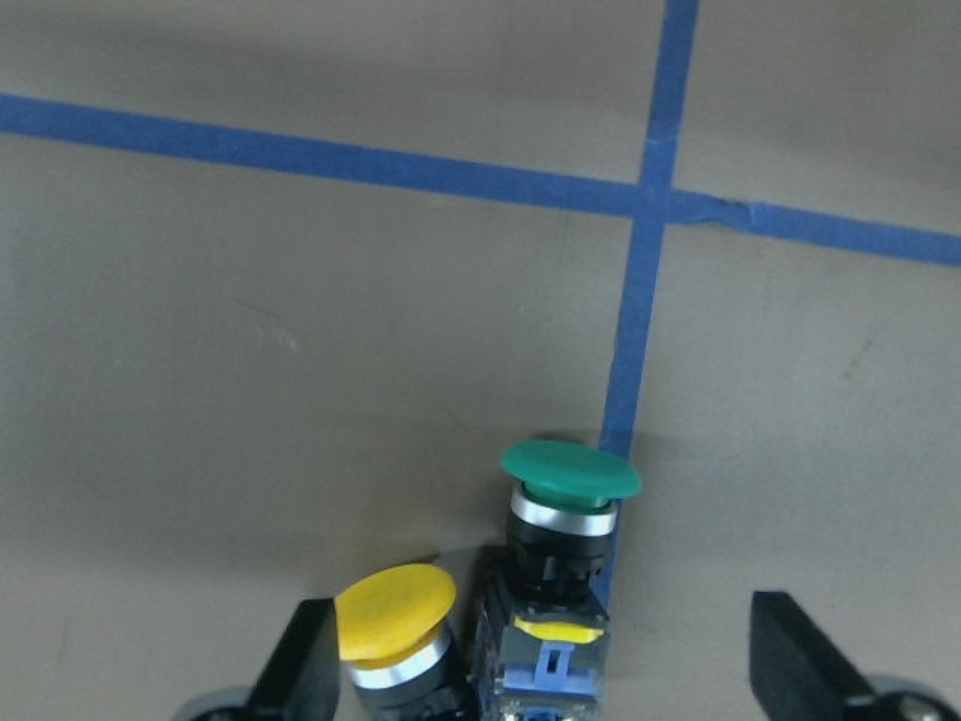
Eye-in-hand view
### For alignment with the yellow button at (395,607), would you move the gripper left or right?
left

### Advance the TCP 5 cm along its approach direction: would it remain short of the green-capped button at (568,476)? (yes/no)
no

### Distance and direction, both horizontal and vertical, from the gripper's aim to the green-capped button at (568,476)?
right: 0.9 cm, up: 2.6 cm

### What's the approach-axis offset to the yellow button at (395,607) from the fingertips?
about 2.1 cm

